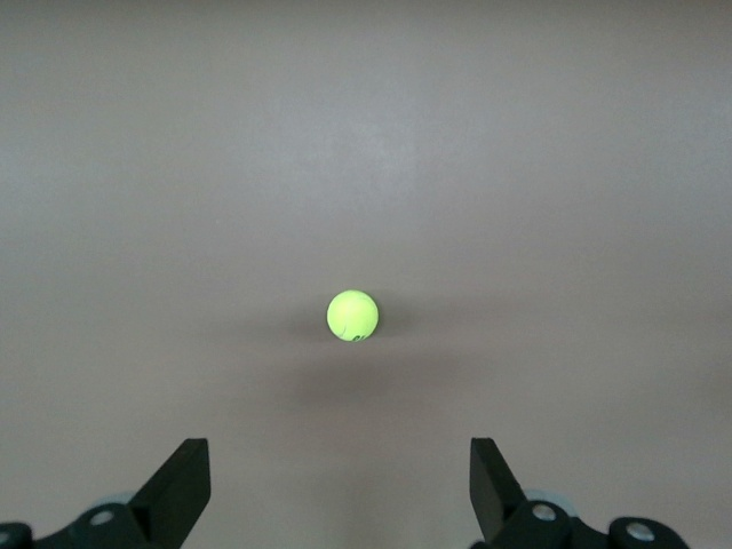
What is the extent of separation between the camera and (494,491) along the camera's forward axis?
12.0 centimetres

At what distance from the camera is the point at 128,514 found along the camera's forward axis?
10.6cm

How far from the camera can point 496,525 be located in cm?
11.6

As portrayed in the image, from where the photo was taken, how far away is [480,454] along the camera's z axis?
13.8 centimetres

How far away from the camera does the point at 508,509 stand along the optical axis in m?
0.112

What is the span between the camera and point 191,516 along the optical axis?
0.445ft

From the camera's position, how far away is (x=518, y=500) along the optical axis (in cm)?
11.4

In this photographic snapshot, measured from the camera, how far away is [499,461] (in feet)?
0.434
